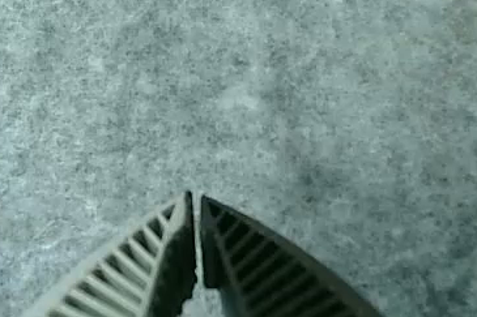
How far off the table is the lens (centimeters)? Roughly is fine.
Approximately 14 centimeters
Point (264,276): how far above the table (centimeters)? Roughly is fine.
Approximately 4 centimeters
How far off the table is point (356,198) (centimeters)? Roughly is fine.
Approximately 0 centimeters
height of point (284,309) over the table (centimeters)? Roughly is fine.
Approximately 4 centimeters
